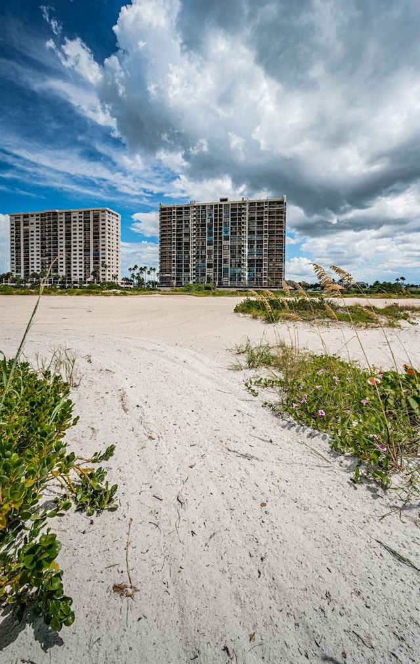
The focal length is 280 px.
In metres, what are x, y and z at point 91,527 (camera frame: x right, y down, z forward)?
(-0.81, 1.33, 1.89)

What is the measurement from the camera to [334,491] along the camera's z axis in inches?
88.7

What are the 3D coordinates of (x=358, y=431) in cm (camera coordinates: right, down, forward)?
(151, 102, 283)

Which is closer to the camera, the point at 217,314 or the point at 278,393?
the point at 278,393

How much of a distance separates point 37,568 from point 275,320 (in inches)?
371

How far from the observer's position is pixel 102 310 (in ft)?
48.3

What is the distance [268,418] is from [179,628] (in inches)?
89.0

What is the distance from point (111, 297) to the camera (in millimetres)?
24344

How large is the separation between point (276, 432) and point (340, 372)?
1826 millimetres

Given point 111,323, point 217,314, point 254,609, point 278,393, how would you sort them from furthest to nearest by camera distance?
point 217,314, point 111,323, point 278,393, point 254,609

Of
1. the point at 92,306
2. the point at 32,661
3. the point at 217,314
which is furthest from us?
the point at 92,306

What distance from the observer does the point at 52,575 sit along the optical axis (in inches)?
56.8

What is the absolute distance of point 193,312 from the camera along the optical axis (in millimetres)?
14305

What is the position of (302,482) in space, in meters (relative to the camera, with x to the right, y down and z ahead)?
(0.78, 1.28, 2.37)

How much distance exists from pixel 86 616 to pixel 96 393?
9.10ft

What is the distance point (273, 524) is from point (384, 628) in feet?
2.40

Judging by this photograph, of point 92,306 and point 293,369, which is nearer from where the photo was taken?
point 293,369

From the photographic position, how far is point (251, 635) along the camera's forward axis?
1.37m

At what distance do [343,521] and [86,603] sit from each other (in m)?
1.67

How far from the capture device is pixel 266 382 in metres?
4.41

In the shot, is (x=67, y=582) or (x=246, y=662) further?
(x=67, y=582)

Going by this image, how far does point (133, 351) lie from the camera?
6.26 meters

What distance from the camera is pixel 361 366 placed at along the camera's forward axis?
5.30m
